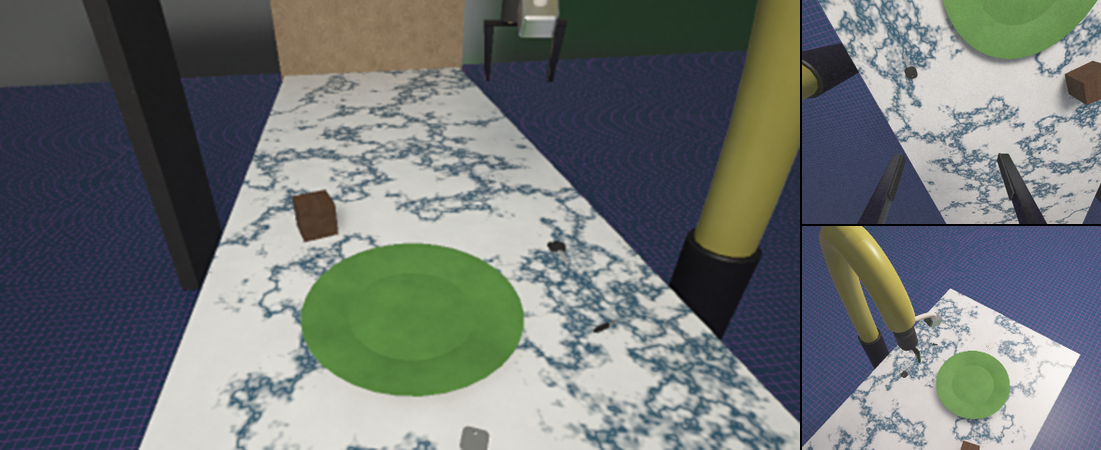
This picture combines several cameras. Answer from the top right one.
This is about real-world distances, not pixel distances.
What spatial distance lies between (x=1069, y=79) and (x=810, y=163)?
86.70 inches

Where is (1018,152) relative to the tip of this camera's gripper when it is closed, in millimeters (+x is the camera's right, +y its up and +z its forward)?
(199, -90, 341)

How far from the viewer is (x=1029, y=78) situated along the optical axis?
1.072ft

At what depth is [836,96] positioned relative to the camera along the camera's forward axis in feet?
3.82

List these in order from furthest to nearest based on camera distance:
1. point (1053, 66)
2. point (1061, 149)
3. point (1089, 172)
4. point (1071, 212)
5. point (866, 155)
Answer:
point (866, 155) → point (1071, 212) → point (1089, 172) → point (1061, 149) → point (1053, 66)

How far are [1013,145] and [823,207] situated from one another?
273.7 centimetres

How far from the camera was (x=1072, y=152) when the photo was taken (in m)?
0.45

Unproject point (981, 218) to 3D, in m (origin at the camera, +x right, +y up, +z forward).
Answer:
(0.132, -0.467, 0.658)

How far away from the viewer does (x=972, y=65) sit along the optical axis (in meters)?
0.31

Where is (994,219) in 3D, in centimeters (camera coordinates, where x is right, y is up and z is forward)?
(19.0, -47.1, 66.1)

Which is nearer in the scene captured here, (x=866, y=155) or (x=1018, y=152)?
(x=1018, y=152)

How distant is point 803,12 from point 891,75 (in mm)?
1051

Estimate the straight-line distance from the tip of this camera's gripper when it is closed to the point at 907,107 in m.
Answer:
0.28

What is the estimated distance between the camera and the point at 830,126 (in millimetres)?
1313

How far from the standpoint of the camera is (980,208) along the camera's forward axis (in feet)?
2.01

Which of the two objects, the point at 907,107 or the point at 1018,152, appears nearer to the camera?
the point at 907,107

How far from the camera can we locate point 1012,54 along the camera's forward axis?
0.939 feet

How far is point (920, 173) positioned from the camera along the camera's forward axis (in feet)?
1.61

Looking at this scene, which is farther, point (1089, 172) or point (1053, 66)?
point (1089, 172)

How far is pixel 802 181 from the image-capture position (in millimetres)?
1719

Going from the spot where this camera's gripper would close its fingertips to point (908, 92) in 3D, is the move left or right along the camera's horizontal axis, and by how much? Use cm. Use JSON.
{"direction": "left", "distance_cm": 9.8}

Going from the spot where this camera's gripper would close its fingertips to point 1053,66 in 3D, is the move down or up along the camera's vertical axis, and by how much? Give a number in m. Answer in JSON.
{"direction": "up", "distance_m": 0.125}

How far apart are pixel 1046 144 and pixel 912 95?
39.1cm

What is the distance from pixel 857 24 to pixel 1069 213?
0.97 meters

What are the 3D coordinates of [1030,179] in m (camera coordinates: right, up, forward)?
(0.270, -0.228, 0.513)

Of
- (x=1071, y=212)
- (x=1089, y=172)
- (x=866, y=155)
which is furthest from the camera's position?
(x=866, y=155)

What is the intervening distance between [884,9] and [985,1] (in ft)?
0.57
